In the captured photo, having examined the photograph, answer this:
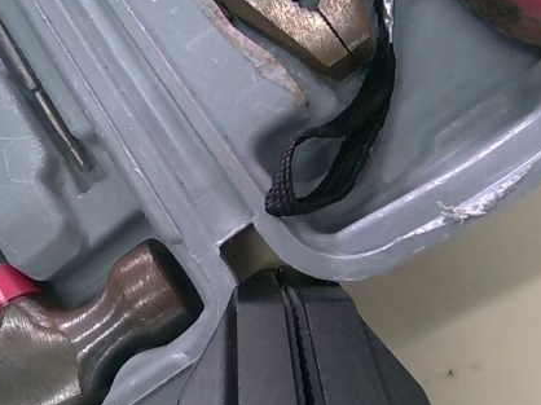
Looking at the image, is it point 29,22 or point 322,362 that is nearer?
point 322,362

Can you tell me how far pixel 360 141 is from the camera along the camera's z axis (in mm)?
97

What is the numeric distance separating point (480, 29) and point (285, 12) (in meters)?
0.035

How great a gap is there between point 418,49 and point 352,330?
0.054 m

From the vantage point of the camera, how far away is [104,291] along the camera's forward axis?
0.099 m

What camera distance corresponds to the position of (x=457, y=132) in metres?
0.092

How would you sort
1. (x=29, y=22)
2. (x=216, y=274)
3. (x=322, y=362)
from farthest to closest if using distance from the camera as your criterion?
(x=29, y=22)
(x=216, y=274)
(x=322, y=362)

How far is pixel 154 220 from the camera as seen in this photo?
0.094 m

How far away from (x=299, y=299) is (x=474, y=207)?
0.030m

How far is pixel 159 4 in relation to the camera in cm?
10.5

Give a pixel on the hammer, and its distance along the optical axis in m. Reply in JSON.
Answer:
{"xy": [58, 357], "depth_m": 0.097}

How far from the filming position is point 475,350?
9.6 centimetres

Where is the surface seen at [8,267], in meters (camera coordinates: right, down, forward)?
(-0.057, 0.014, 0.105)

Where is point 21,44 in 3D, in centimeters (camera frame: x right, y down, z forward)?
(-5.8, -3.6, 11.5)

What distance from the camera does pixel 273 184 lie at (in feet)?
0.298

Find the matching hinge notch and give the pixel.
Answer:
(253, 250)

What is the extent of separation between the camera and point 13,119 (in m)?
0.110

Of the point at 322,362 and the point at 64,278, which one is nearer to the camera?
the point at 322,362
